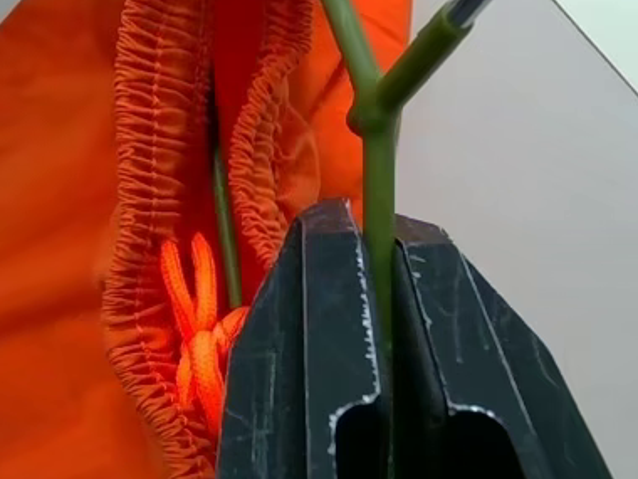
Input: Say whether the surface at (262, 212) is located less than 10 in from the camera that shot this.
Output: Yes
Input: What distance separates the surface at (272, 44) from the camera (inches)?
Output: 5.4 in
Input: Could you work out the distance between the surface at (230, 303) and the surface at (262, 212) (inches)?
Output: 0.7 in
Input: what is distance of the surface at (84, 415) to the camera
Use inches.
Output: 7.9 in
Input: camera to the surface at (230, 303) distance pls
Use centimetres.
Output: 12.8 cm
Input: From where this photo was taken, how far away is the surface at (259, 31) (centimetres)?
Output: 13.7 cm
